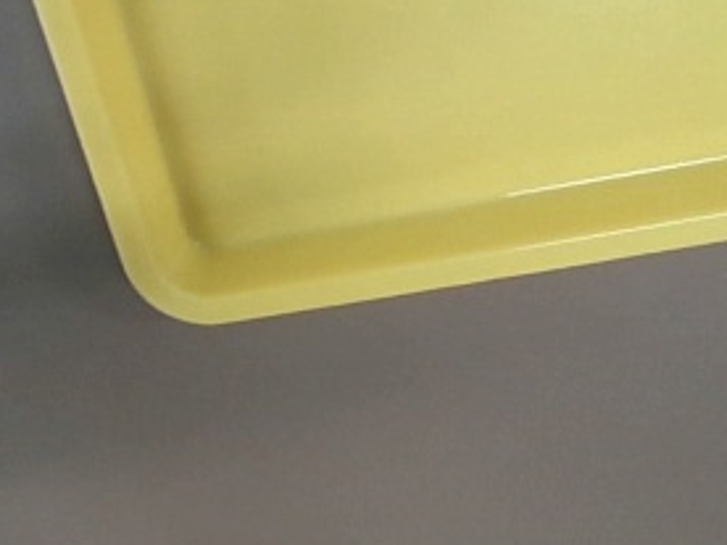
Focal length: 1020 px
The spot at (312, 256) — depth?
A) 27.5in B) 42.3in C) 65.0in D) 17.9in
D

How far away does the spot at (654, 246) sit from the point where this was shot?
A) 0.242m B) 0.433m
B

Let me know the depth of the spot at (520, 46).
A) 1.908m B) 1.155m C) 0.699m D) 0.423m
D

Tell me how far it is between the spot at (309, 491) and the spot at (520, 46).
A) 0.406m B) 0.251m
B

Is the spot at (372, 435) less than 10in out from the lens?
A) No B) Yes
A

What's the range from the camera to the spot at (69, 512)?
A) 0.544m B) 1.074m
A

